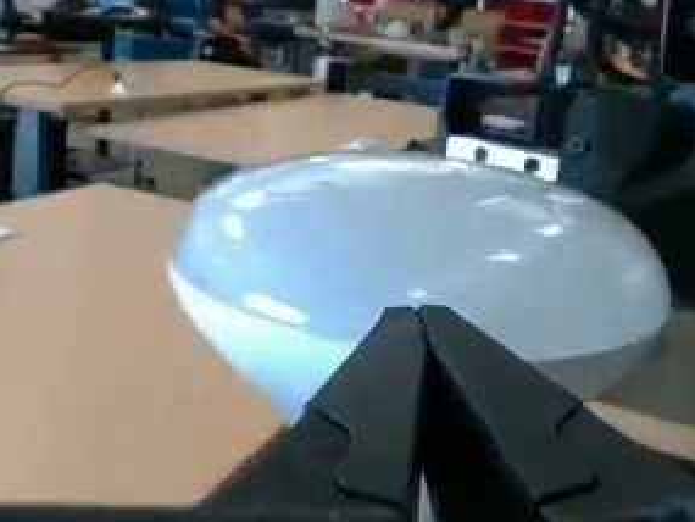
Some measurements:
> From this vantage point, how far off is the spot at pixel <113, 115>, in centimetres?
234.9 centimetres
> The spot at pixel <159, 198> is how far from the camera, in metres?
1.467 metres
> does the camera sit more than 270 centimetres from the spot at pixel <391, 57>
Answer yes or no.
yes
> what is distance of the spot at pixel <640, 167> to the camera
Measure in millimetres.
222 millimetres
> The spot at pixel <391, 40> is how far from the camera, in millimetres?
4715 millimetres
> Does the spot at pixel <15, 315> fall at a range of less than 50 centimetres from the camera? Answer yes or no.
no
